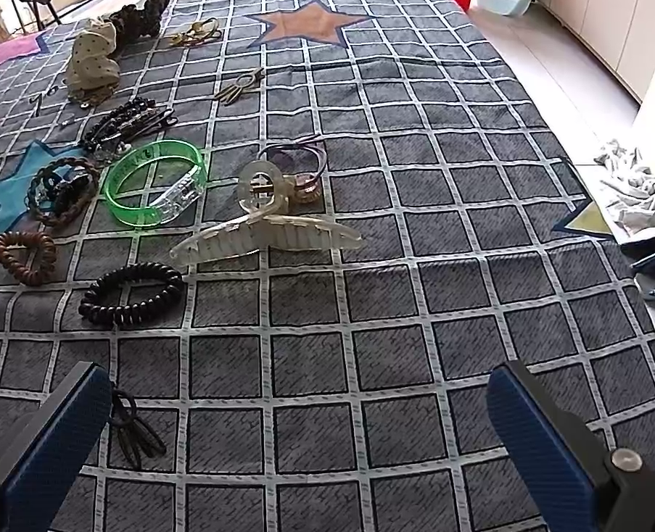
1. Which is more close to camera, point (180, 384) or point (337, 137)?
Point (180, 384)
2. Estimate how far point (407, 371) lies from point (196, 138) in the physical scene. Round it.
9 inches
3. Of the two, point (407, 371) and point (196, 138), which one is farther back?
Point (196, 138)
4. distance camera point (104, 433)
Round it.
8 inches
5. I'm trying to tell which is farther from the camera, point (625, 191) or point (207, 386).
Point (625, 191)
